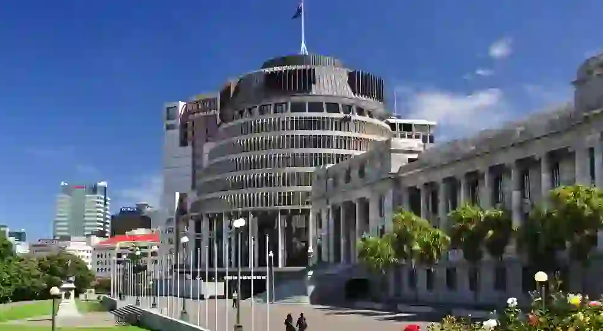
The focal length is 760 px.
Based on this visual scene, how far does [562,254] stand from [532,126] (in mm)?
13788

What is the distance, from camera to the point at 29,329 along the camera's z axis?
69400 mm

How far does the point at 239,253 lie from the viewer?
228ft

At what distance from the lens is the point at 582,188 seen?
191 feet

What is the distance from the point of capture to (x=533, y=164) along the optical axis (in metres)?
77.8

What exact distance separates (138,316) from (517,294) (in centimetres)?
3765

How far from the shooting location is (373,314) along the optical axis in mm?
75929

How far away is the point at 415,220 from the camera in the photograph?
263 feet

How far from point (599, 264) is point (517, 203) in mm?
15178

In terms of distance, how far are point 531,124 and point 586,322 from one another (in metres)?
58.0

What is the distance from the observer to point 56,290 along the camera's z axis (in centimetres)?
3576

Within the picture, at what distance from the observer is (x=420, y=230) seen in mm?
79257

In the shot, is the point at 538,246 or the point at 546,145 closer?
the point at 538,246

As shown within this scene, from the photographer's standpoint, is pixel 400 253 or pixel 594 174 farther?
pixel 400 253

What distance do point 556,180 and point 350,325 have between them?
26.7 m

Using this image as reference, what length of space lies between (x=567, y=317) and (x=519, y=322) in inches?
67.8

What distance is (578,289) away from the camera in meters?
66.8

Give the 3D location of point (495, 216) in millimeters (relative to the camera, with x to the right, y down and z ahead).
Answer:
(17824, 4705, 70470)

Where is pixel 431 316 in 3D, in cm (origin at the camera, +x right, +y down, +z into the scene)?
(1174, 1360, 6912)

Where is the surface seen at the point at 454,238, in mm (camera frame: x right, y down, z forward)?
(14468, 6937, 72628)

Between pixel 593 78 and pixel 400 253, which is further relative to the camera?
pixel 400 253
